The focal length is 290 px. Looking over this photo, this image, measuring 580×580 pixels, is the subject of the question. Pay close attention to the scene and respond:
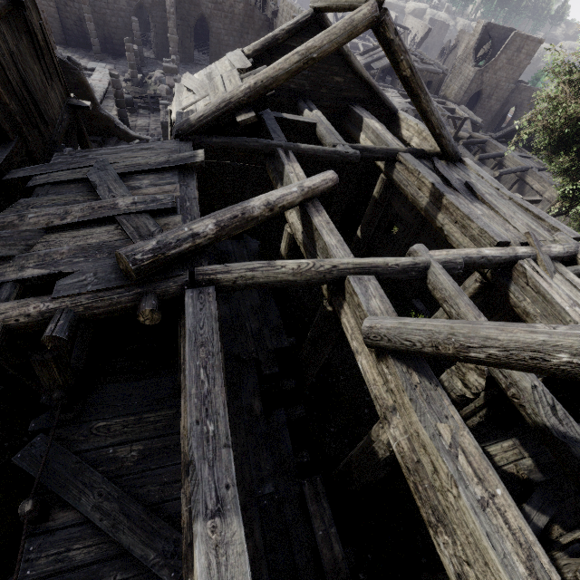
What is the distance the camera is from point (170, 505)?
15.6 ft

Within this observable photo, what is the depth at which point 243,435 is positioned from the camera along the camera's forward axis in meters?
5.70

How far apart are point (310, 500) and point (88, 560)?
11.1 ft

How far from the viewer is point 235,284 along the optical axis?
418 cm

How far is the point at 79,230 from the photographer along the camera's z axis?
15.1 feet

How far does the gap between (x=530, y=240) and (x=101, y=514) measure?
9569 mm

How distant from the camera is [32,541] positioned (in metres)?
4.23

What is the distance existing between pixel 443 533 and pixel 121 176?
289 inches

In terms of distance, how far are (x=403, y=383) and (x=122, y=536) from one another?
4.70 meters

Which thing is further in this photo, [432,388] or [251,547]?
[251,547]

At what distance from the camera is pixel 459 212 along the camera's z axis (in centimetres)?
706

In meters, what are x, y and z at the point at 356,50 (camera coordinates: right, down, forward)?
(11.11, -39.98, 48.38)

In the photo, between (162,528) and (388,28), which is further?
(388,28)

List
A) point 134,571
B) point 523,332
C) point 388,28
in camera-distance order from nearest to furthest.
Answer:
point 523,332 < point 134,571 < point 388,28

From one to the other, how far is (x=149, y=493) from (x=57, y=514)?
129 cm

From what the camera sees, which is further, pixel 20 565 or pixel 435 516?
pixel 20 565

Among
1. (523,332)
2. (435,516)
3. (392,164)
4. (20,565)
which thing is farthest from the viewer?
(392,164)

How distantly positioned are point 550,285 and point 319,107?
10.2 metres

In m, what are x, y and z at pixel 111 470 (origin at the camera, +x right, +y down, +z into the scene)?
(-3.04, 3.07, 4.92)

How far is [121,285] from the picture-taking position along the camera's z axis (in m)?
3.87

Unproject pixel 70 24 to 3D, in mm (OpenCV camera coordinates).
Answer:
(-19656, -23708, 25938)

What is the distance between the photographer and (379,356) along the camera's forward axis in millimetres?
3959

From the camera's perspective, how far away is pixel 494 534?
264 cm
